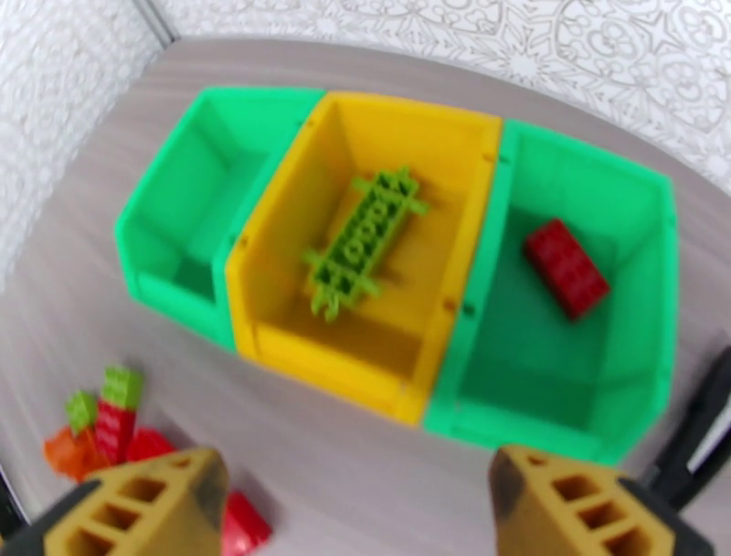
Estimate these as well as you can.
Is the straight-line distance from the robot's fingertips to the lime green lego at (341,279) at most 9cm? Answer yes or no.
No
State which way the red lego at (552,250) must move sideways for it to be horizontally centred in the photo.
left
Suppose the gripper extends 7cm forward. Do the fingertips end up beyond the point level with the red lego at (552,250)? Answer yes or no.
No
